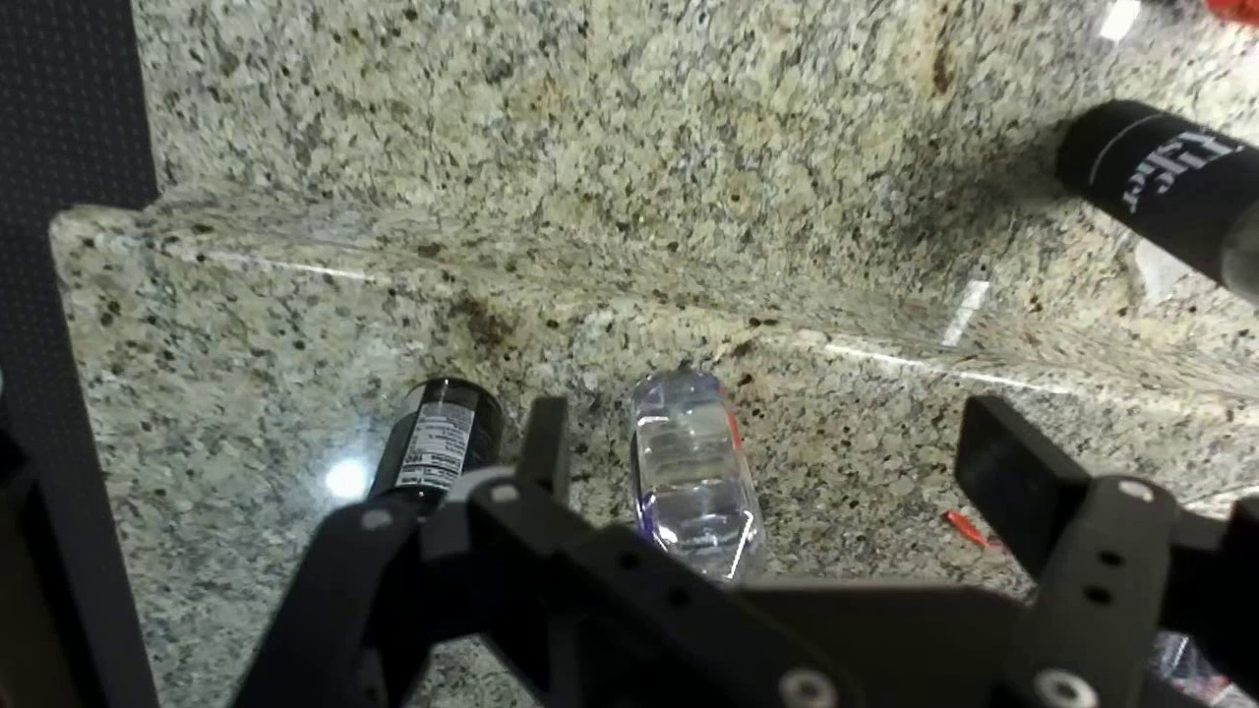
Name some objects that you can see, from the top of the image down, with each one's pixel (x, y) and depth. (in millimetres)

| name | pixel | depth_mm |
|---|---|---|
| black cylindrical container | [1189, 189] | 408 |
| black cylindrical container | [454, 427] | 411 |
| clear plastic bottle | [694, 498] | 364 |

